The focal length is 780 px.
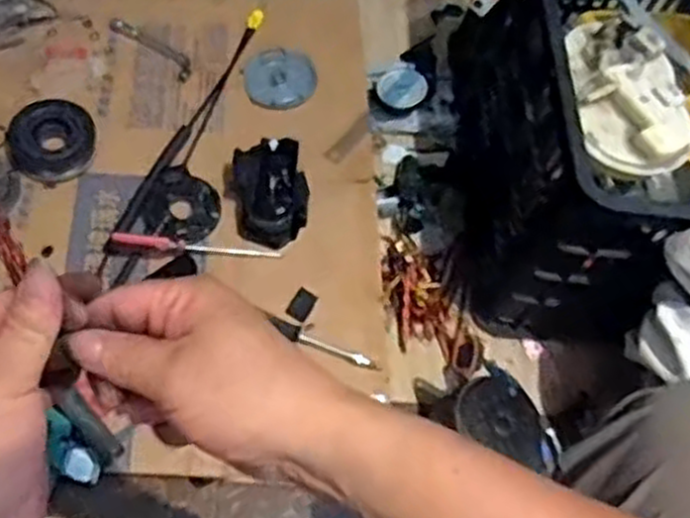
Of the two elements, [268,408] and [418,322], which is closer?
[268,408]

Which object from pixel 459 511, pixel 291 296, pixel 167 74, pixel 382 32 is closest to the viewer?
pixel 459 511

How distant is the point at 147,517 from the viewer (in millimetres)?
762

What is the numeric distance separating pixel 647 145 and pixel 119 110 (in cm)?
62.1

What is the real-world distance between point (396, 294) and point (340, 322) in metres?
0.079

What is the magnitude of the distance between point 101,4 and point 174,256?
0.447m

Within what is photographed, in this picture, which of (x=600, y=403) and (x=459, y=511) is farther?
(x=600, y=403)

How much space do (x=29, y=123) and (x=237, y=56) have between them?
30.5 cm

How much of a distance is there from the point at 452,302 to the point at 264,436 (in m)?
0.657

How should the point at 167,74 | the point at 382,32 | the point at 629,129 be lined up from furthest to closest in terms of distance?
the point at 382,32 → the point at 167,74 → the point at 629,129

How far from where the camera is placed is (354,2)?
1.134m

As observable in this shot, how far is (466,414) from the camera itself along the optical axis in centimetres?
79.8

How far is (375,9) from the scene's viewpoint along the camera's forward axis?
119.3 cm

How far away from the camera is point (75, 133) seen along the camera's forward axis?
0.944 meters

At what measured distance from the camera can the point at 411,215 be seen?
3.276ft

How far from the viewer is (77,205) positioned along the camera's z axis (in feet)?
3.009

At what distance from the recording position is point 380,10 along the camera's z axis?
1.192 meters

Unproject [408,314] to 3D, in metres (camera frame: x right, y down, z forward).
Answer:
(0.069, 0.064, 0.924)

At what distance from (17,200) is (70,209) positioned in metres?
0.064

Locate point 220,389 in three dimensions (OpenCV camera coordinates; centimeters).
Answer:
(-5.2, 5.4, 32.1)

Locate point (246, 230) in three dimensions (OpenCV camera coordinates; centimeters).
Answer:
(-11.9, -3.4, 92.5)

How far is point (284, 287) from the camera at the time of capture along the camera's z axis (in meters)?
0.901

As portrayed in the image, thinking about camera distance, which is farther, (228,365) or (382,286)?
(382,286)
